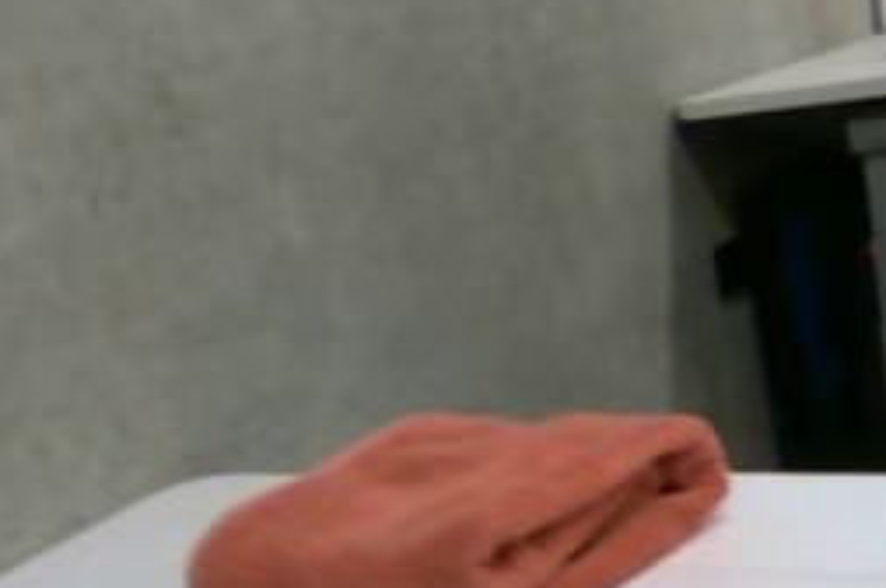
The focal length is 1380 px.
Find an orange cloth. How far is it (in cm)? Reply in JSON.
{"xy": [464, 530], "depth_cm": 60.0}
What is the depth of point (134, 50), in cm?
97.5
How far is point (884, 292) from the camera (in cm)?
176.1
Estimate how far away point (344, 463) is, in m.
0.75
